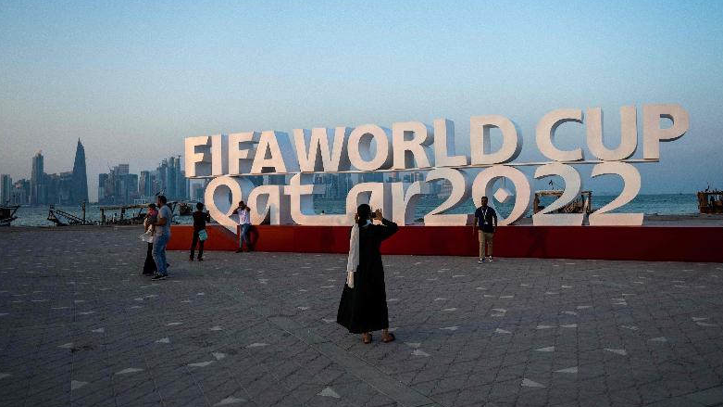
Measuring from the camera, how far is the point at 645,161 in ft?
44.6

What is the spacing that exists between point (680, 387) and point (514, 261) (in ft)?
31.8

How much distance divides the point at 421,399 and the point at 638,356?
2.62m

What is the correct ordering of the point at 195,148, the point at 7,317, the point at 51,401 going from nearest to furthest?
1. the point at 51,401
2. the point at 7,317
3. the point at 195,148

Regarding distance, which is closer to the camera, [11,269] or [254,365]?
[254,365]

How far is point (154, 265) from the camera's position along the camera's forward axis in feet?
44.1

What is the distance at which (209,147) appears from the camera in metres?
19.8

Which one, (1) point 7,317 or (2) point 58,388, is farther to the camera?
(1) point 7,317

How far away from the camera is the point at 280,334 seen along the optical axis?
7.08m

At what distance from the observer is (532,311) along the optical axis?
26.1 feet

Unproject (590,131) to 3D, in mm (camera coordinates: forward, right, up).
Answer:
(14254, 6188, 1953)

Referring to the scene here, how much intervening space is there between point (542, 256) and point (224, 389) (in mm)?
11719

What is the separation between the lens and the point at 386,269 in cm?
1343

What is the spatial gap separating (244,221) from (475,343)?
520 inches

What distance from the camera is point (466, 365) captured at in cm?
552

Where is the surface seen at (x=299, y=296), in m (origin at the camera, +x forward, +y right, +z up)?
(9.89, -1.13, -1.70)

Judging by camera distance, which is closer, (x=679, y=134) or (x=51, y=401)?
(x=51, y=401)

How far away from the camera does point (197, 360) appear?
237 inches

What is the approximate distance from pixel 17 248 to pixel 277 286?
1660cm

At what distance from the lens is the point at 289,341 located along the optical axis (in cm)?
671

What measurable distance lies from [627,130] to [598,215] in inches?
95.4

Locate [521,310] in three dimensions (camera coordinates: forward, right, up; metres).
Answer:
(8.10, 2.45, -1.63)

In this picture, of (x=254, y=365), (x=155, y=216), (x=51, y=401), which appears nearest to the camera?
(x=51, y=401)
